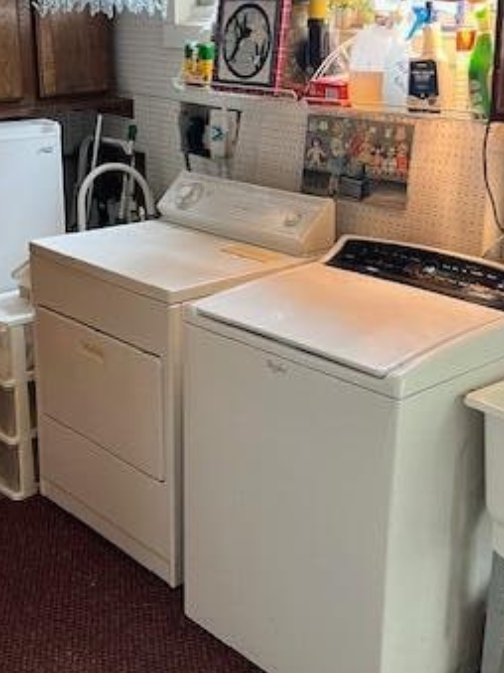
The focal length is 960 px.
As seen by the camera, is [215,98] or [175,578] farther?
[215,98]

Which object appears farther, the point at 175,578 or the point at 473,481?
the point at 175,578

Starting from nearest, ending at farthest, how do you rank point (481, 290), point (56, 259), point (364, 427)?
point (364, 427)
point (481, 290)
point (56, 259)

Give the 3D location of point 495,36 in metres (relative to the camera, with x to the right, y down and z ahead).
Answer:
(0.55, -0.67, 2.13)

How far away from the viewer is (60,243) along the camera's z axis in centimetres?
282

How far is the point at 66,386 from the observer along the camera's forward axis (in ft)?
9.37

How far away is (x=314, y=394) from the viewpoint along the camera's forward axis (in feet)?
6.72

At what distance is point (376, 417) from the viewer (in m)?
1.94

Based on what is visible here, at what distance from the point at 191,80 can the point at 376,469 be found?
5.53 feet

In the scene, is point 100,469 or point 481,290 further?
point 100,469

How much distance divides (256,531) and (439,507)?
1.47 ft

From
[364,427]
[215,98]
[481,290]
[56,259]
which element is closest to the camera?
[364,427]

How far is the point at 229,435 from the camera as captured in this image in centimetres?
228

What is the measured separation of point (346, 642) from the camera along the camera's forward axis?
2145 mm

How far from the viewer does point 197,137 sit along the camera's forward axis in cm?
337

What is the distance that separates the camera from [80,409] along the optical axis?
2.83m

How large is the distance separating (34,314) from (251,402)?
3.24ft

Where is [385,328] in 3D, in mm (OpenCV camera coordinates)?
(297, -19, 2140)

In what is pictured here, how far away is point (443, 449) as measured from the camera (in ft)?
6.74

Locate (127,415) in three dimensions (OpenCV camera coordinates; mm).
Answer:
(-341, 217, 2648)

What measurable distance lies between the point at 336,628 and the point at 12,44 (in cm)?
233

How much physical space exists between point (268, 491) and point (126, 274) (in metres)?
0.71

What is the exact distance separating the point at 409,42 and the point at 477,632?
1520 millimetres
